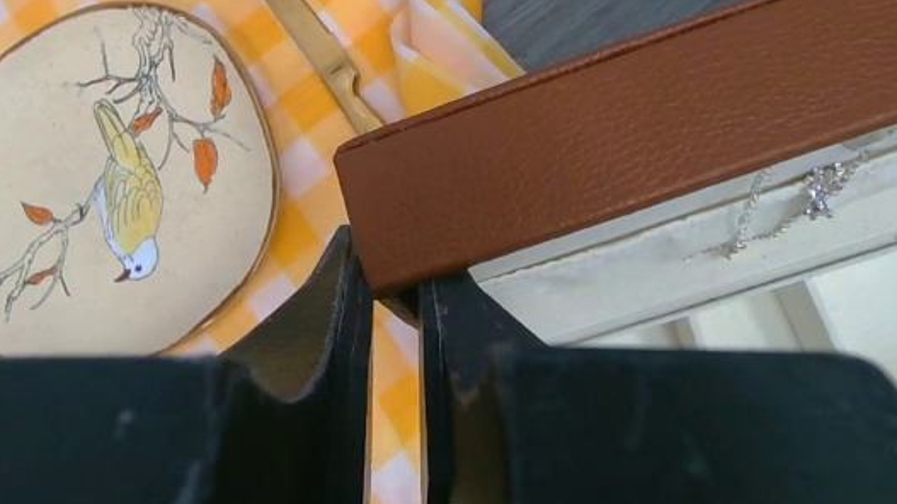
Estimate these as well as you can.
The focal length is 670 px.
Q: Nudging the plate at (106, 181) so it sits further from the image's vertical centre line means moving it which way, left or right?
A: left
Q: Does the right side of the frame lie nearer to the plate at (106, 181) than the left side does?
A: no
